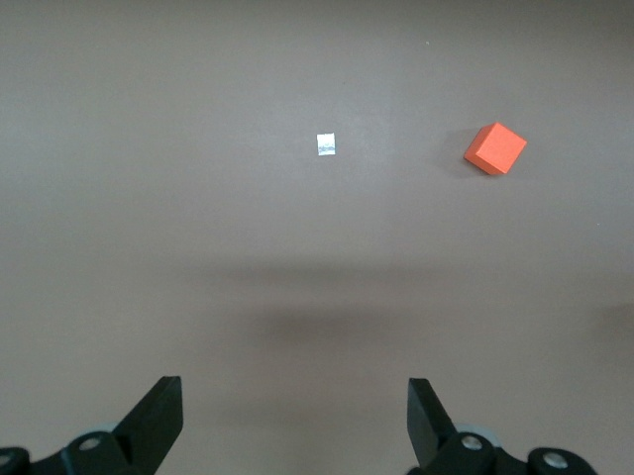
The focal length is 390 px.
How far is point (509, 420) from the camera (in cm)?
60.1
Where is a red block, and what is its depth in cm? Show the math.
Pixel: (496, 147)
Opposite edges: (482, 168), (508, 129)
Size in the image = √((508 − 482)² + (168 − 129)²) = 47 px
Physical size ≈ 5.9 cm
Distance = focal length × physical size / size in the image = 390 × 5.9 / 47 = 49.0 cm
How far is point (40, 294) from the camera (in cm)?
59.0
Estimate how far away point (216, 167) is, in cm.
55.6
